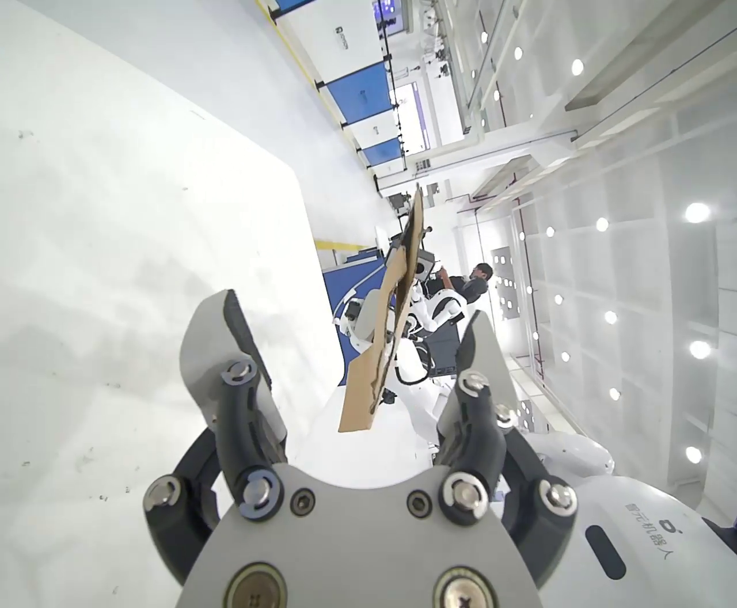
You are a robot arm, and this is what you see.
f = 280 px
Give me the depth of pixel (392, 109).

435 cm

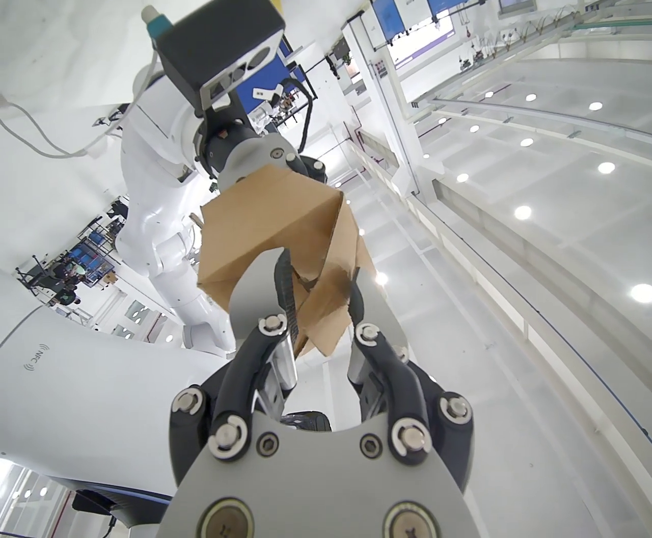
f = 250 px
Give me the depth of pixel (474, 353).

392 cm

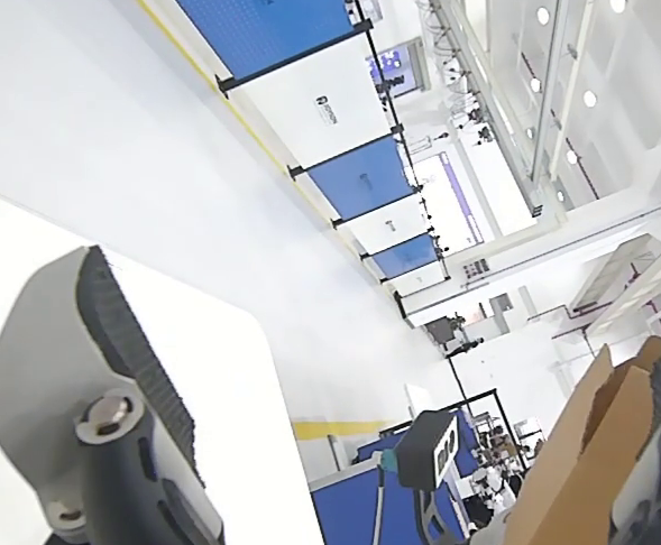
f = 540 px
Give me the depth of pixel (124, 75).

251 cm

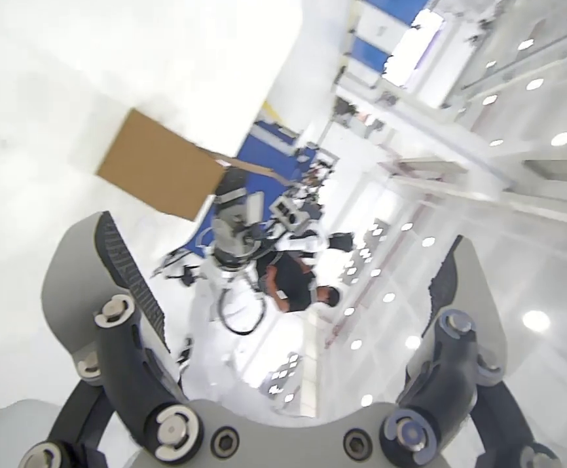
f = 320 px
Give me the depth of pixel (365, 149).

779 cm

